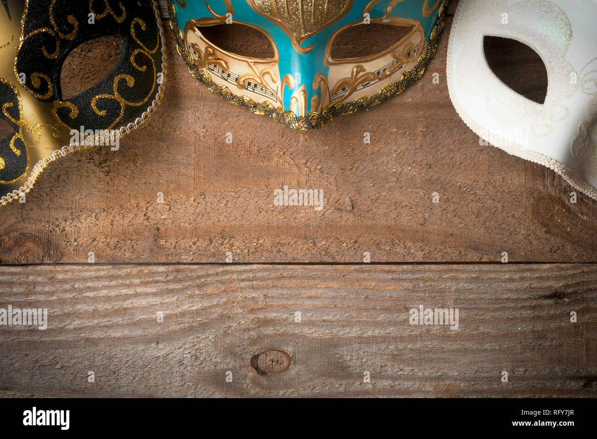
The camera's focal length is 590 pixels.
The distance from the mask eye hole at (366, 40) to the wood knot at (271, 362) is 19.6 cm.
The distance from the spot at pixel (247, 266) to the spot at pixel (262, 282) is 1.3 cm.
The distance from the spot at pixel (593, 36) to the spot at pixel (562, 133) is 5.1 cm.
